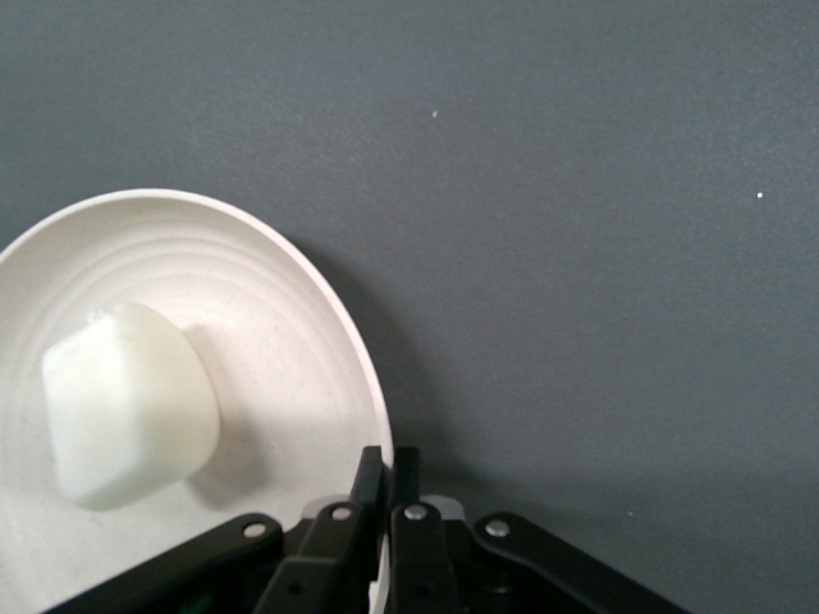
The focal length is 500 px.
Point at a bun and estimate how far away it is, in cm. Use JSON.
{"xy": [128, 403], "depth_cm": 15.1}
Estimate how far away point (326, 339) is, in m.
0.175
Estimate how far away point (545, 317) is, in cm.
16.8
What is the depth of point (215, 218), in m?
0.168
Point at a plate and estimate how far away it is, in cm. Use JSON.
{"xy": [269, 320], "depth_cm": 18.2}
